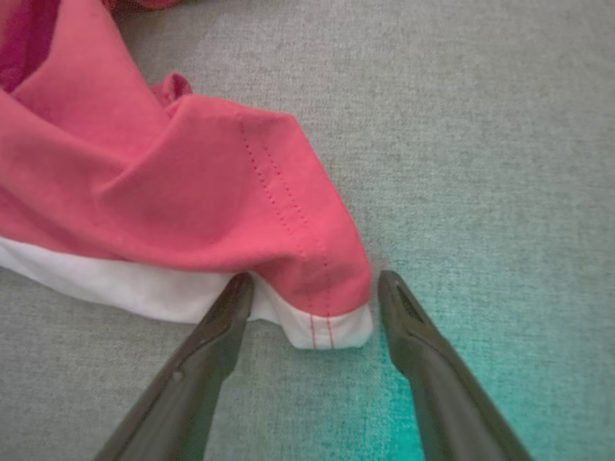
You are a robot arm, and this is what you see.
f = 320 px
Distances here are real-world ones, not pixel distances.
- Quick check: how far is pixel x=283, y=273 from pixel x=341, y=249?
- 0.7 inches
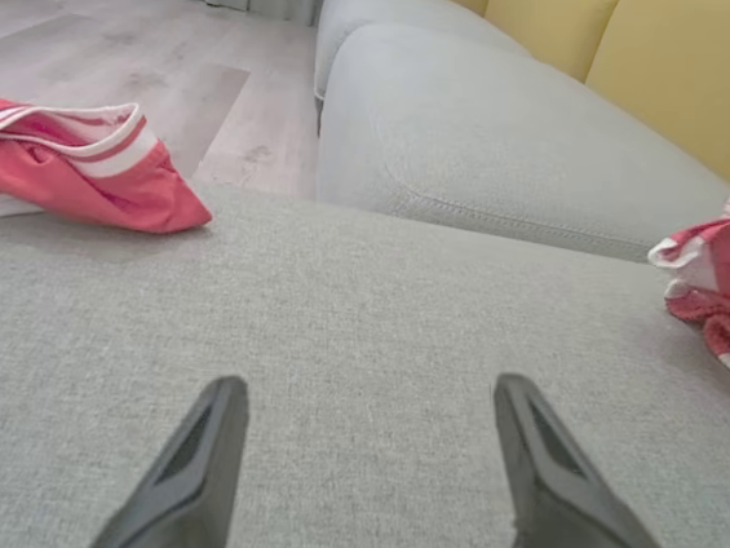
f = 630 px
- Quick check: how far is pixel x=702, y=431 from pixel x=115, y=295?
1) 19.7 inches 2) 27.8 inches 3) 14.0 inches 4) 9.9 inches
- 4
